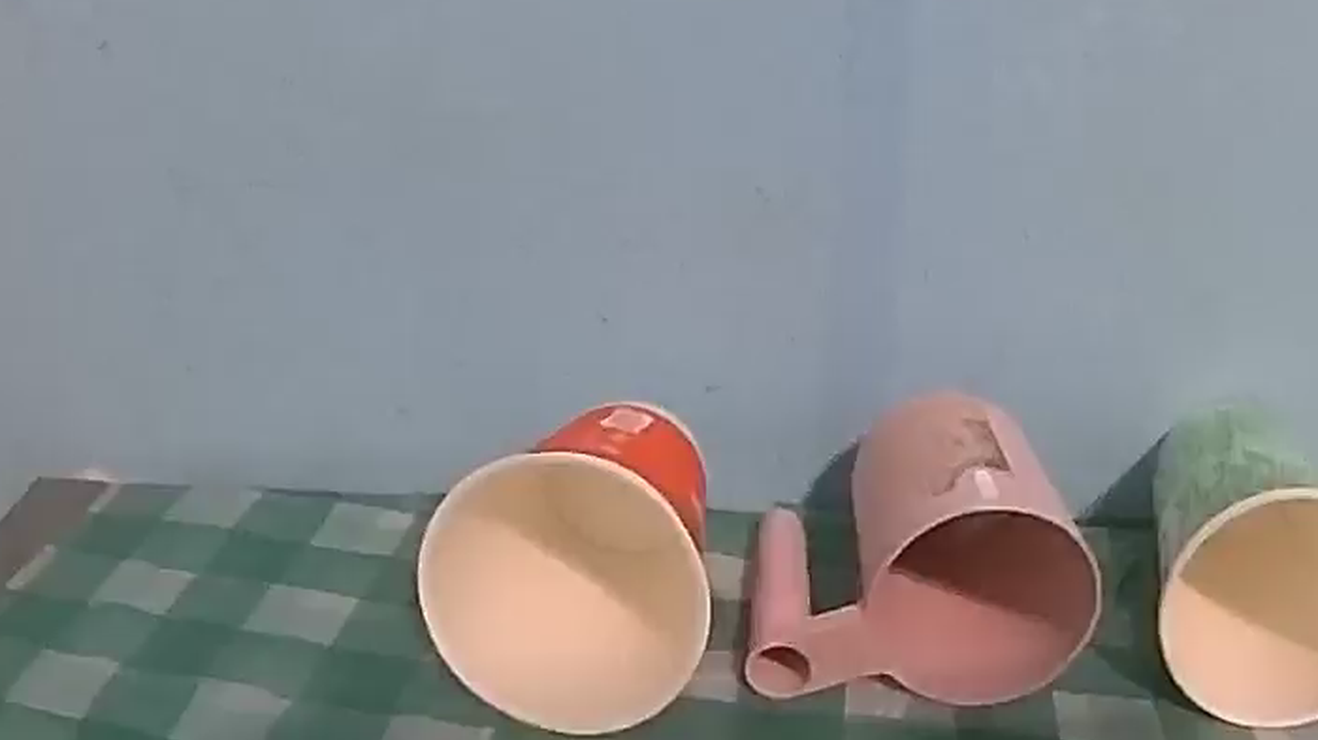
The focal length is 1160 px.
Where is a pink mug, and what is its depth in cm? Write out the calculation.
Position in the image: (974, 567)
Opposite edges: (919, 694), (932, 395)
Size in pixels = sqrt((932 - 919)**2 + (694 - 395)**2) = 299 px
Real size ~ 10.5 cm
Depth = focal length * real size / size in pixels = 1160 * 10.5 / 299 = 40.7 cm
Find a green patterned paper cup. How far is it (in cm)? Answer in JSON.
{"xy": [1277, 577], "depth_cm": 40.0}
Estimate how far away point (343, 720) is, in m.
0.337
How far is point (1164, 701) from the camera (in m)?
0.377
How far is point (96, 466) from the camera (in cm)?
45.7
